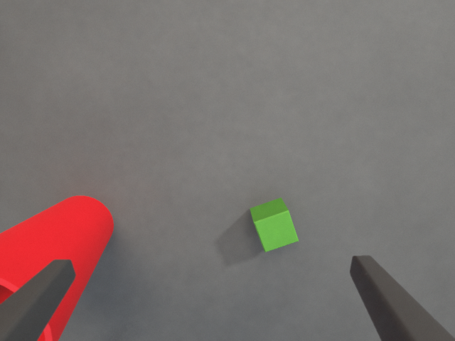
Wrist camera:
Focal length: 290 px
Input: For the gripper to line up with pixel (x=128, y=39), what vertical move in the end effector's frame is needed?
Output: 8.2cm up
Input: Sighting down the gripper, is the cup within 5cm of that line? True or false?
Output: False
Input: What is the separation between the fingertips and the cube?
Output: Approximately 9.8cm
